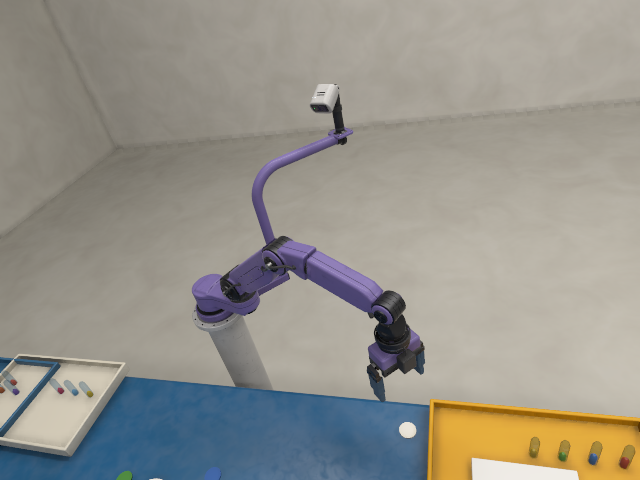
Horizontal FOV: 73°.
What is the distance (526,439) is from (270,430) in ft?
1.959

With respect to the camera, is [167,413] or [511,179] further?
[511,179]

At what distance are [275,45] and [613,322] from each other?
384.9 centimetres

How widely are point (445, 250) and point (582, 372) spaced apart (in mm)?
1085

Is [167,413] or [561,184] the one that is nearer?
[167,413]

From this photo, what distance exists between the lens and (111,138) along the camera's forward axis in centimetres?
566.0

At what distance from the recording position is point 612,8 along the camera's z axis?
365.0 cm

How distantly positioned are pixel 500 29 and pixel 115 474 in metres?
4.346

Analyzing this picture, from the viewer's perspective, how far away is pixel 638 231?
2.652 metres

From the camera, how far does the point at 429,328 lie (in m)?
2.357

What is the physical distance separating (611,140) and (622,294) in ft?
6.097

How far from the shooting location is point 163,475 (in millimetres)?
1055

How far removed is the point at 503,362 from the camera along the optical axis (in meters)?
2.104

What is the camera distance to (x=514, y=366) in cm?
207.6

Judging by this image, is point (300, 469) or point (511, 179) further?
point (511, 179)

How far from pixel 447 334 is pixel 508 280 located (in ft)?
1.800

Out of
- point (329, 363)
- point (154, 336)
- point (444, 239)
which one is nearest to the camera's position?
point (329, 363)

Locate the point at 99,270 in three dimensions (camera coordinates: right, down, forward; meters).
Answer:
(-1.753, 0.243, 3.451)

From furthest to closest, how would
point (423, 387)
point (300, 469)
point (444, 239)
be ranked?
point (444, 239) > point (423, 387) > point (300, 469)

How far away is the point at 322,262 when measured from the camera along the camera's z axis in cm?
84.0

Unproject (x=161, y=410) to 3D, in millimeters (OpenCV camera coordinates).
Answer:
(-442, 475, 1210)

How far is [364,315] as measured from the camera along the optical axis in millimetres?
2524

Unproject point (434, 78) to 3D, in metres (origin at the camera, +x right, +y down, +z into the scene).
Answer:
(1.138, -1.605, 4.311)
